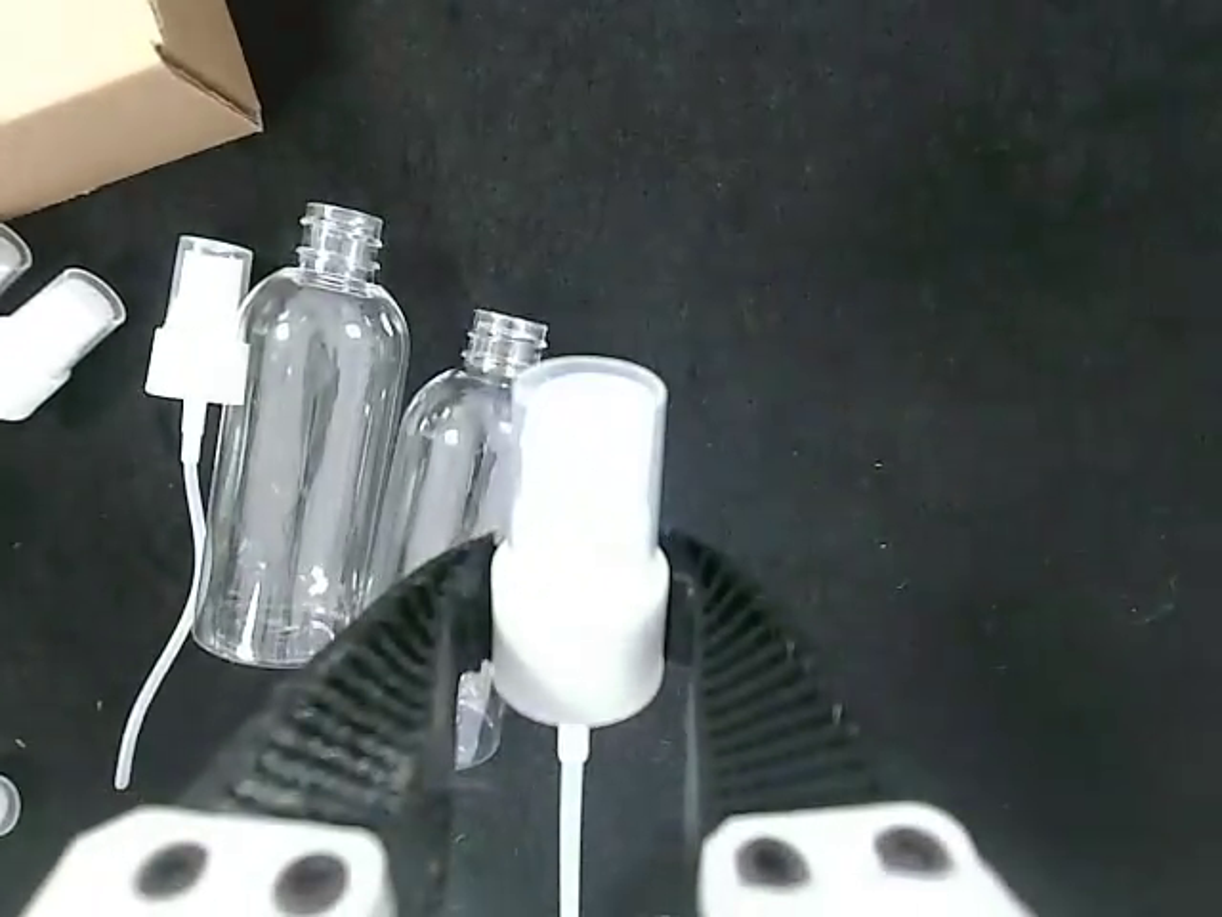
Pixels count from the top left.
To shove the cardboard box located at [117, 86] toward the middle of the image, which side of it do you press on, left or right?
left
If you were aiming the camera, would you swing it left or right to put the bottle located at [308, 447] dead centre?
left
